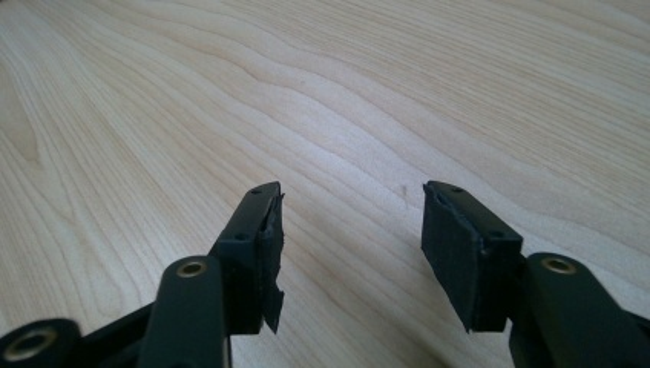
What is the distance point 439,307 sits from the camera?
0.108 meters

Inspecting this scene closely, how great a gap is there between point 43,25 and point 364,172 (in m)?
0.263

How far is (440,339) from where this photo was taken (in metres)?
0.104

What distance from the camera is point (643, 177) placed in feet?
0.383

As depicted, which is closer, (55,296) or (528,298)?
(528,298)

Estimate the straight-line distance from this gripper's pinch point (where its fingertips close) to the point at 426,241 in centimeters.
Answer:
2.9

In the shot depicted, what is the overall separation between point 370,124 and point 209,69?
0.097 meters

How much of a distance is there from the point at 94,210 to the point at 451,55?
179mm

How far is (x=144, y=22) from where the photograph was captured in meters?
0.216

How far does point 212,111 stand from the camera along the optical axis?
0.166 metres

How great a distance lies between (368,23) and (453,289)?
14.8 centimetres

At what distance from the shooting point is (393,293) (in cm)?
11.2

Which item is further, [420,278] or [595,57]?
[595,57]

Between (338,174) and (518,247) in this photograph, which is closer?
(518,247)

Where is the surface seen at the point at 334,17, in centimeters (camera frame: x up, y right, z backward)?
(9.2, 0.6, -18.5)

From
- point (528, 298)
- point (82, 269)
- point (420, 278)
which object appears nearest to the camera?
point (528, 298)

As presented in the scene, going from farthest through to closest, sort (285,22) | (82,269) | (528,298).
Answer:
1. (285,22)
2. (82,269)
3. (528,298)

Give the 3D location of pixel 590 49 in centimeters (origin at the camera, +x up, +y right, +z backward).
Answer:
(5.9, 11.7, -14.6)

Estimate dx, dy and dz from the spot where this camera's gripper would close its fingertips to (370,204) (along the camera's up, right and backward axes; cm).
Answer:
(-0.2, 0.9, -1.7)

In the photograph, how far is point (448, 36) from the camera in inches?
6.46

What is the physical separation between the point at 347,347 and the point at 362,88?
0.110m

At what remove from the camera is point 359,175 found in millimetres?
135

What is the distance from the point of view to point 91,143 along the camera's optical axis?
169 mm

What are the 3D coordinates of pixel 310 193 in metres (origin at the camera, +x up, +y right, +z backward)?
(-0.004, -0.006, -0.135)

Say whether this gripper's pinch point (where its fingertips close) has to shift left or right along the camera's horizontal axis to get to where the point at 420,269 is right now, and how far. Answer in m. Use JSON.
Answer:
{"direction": "right", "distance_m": 0.024}

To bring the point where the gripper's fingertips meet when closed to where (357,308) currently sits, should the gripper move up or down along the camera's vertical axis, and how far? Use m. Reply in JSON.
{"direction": "down", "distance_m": 0.036}

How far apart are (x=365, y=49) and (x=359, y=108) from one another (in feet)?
0.125
